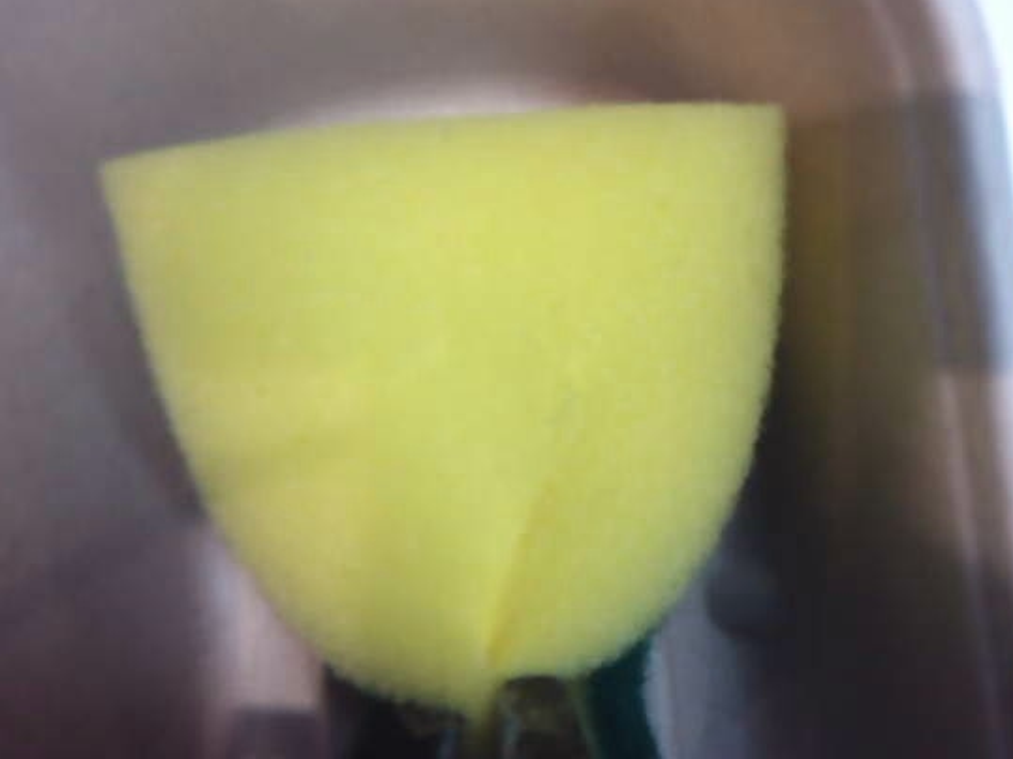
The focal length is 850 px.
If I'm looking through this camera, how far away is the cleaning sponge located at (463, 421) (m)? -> about 0.080 m
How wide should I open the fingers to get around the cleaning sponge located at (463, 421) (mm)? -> about 62 mm
